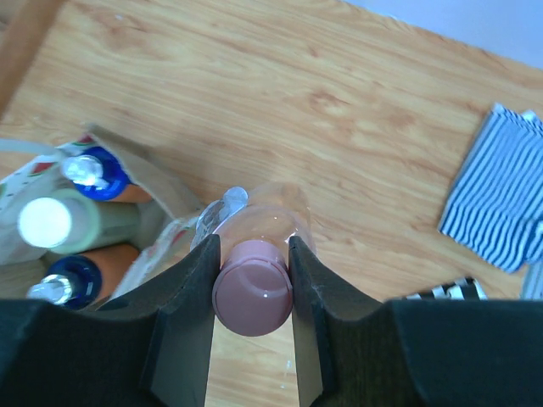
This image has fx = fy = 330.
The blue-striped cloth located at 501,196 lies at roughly 46.6 cm from the camera.
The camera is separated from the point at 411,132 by 48.0 cm.
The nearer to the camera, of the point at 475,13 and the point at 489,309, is the point at 489,309.
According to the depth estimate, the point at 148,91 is 47.0 cm from the camera.
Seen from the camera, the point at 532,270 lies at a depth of 48.6 cm.
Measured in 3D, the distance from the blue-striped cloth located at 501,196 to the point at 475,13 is 25.1 cm.
